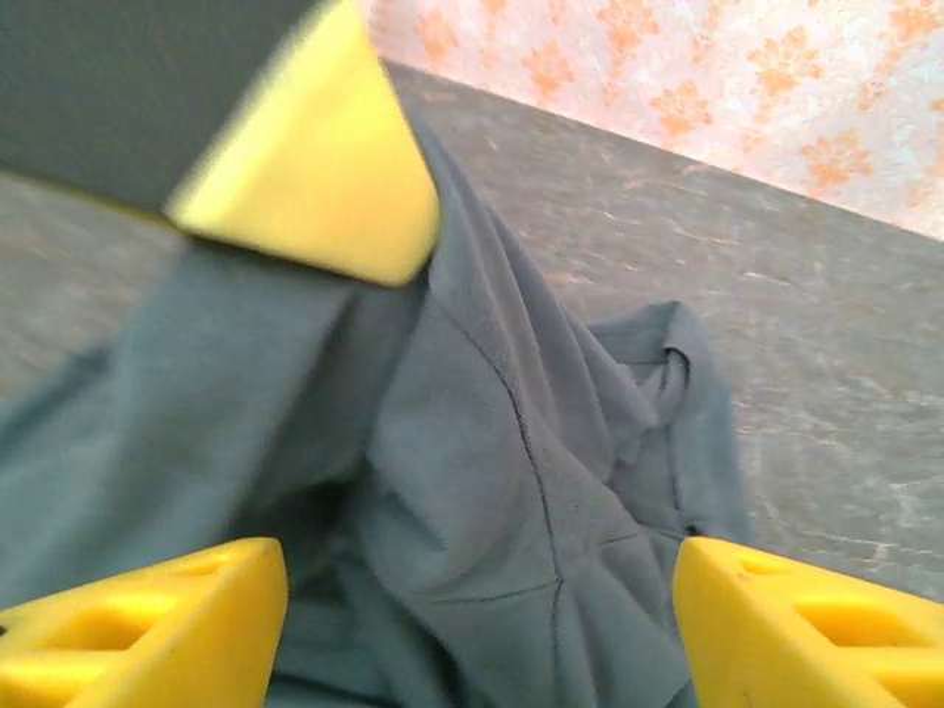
Q: Compute the depth of the cloth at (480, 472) in camera coordinates. Measure in meters. Roughly is fine.
A: 0.11 m
